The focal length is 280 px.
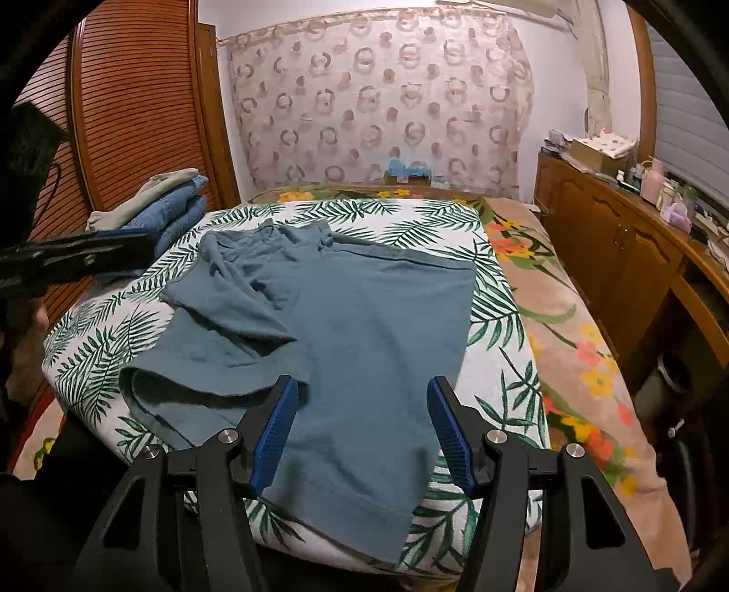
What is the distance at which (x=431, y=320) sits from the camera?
22.3 centimetres

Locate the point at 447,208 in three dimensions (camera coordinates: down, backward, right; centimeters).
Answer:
(-16.7, -42.6, 13.6)

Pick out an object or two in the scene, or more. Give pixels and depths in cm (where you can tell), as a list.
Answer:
- slatted wardrobe door (137, 114)
- flowered blanket (570, 328): 56.3 cm
- palm-leaf bedspread (497, 310): 23.2 cm

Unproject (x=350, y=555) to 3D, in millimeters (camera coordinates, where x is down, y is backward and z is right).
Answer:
(119, -105, -5)

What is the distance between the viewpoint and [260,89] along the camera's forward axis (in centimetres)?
161.2

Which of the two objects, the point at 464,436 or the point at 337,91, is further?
the point at 337,91

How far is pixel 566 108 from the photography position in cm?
128.7

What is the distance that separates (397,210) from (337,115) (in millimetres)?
1814

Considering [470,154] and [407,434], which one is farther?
[470,154]

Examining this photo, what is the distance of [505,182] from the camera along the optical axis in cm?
177.7

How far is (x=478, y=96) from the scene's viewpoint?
1.444 meters

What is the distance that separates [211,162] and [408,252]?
4.456 feet

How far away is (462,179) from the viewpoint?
6.076 feet

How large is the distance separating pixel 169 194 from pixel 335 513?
1.711ft

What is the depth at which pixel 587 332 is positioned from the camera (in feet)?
1.800

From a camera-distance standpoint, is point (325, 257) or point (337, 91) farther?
point (337, 91)

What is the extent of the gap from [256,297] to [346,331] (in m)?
0.102

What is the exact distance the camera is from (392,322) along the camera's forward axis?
226 millimetres
